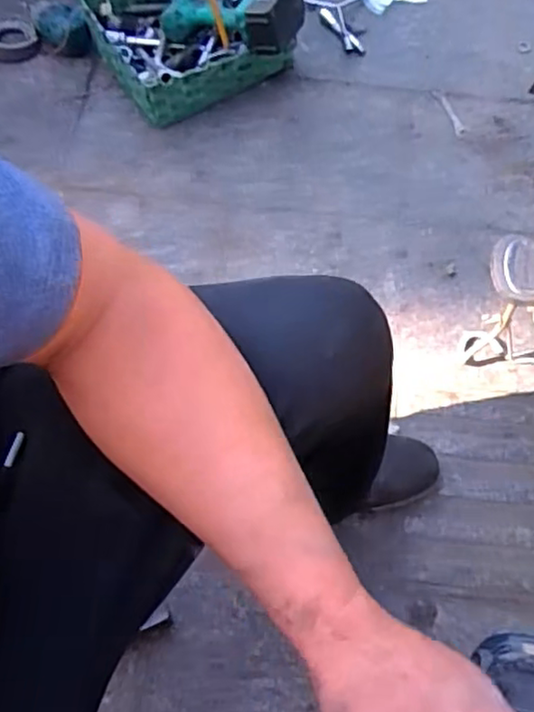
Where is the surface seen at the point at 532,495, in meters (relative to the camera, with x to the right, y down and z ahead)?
(0.387, 0.203, 0.919)

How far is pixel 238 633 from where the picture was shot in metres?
0.87

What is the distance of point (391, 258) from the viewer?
109.0 cm

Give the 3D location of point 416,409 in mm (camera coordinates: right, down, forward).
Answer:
(229, 82, 974)

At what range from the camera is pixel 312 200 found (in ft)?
3.73

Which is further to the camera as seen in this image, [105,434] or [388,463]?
[388,463]

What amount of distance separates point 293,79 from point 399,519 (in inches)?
33.46

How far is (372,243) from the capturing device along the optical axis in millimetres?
1101

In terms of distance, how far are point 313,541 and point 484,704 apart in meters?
0.12

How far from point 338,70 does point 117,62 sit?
0.42 m

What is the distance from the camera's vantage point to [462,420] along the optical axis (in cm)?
96.4

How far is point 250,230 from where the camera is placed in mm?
1110

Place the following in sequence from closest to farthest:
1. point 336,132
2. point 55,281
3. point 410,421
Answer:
1. point 55,281
2. point 410,421
3. point 336,132

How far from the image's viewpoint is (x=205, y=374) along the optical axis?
0.38 meters

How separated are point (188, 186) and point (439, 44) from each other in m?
0.60

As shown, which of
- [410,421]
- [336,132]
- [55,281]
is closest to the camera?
[55,281]

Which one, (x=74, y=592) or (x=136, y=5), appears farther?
(x=136, y=5)

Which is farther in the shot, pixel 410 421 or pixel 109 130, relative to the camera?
pixel 109 130

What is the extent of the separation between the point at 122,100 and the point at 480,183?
674mm

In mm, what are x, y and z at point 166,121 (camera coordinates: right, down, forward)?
(-179, -427, 1214)

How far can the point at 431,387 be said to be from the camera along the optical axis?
3.232 feet

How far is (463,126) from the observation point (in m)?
1.21

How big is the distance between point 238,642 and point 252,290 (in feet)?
1.93
